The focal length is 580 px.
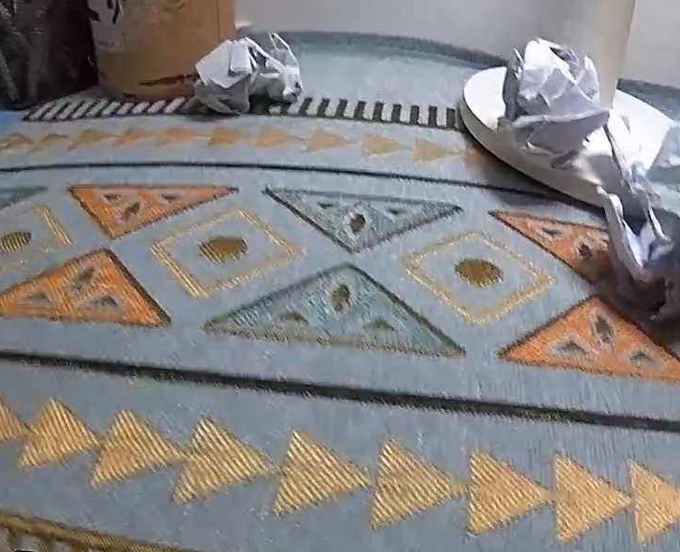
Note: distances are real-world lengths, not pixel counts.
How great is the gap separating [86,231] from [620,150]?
24.0cm

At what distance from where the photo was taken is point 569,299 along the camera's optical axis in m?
0.214

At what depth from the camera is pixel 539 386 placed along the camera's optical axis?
18.1cm

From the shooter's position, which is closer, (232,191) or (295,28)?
(232,191)

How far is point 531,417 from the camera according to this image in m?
0.171

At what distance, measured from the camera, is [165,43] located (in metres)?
0.315

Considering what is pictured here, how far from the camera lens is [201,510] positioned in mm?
142

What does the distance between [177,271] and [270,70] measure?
0.473ft

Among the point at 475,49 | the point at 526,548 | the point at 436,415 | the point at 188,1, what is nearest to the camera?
the point at 526,548

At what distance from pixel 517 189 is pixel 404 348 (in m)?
0.125

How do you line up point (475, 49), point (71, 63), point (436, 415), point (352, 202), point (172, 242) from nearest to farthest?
point (436, 415) < point (172, 242) < point (352, 202) < point (71, 63) < point (475, 49)

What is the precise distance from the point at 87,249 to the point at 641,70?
1.291 ft

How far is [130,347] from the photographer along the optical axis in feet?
0.608

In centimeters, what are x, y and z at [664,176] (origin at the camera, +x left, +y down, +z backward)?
(-13.4, -4.7, -21.1)

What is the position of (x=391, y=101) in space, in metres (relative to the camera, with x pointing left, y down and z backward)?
(-0.032, -0.107, -0.339)

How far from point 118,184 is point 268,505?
18.4 cm

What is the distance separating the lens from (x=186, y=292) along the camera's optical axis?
207 millimetres

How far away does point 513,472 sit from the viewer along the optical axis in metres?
0.154

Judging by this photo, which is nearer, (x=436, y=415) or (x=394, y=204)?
(x=436, y=415)

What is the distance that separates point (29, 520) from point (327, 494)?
86 millimetres

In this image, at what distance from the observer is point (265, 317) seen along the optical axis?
0.650ft

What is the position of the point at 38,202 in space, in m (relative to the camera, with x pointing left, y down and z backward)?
(0.146, -0.042, -0.254)

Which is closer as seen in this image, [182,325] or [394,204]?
[182,325]
